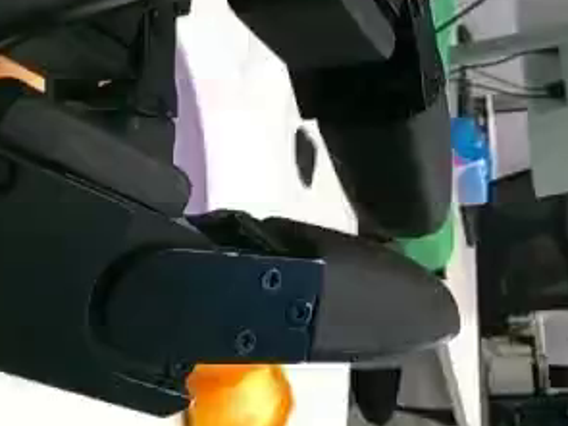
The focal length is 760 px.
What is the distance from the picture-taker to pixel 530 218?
206.9 centimetres

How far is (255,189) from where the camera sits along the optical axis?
0.581 meters

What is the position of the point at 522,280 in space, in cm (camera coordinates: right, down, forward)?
(68.7, 19.3, 217.7)

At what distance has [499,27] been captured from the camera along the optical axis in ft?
6.930

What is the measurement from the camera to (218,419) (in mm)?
428

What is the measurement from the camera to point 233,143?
55.2cm

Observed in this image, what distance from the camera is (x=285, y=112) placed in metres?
0.678

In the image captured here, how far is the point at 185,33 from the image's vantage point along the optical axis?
49.2 cm

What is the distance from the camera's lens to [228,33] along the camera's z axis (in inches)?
22.11

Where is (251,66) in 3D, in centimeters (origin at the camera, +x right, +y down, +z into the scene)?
(-2.6, -11.8, 60.2)

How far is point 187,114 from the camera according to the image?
1.377 feet
